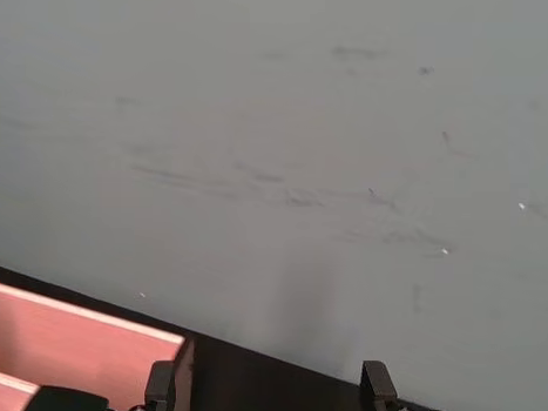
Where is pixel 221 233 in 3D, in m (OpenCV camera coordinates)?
(-0.048, 0.025, 0.415)

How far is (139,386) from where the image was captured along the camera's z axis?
29.7 centimetres

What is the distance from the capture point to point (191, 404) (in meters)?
0.383

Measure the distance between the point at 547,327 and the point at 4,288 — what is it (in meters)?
0.406

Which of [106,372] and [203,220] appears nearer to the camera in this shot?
[106,372]

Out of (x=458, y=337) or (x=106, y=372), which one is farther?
(x=458, y=337)

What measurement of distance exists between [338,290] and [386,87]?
0.180 meters

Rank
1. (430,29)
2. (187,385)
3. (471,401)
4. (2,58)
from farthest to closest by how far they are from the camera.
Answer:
(471,401) > (2,58) > (430,29) > (187,385)

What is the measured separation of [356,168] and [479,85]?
9.8 centimetres

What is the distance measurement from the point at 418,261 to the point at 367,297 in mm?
57

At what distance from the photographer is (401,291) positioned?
395mm

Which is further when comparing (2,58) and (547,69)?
(2,58)

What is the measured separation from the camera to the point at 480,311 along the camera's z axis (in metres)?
0.384

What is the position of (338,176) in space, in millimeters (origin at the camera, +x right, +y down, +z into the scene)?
(49, -22, 361)

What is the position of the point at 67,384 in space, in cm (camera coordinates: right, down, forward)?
(-14.8, 12.8, 31.5)

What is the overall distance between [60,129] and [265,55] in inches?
8.05

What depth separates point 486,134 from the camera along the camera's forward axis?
1.050 feet

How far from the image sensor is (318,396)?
16.11 inches

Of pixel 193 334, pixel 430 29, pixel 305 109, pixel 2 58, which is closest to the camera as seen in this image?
pixel 430 29

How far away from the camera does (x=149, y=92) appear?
1.212ft

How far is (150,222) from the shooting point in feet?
1.414

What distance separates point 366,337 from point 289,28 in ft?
0.901

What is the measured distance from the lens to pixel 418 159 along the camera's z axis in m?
0.339
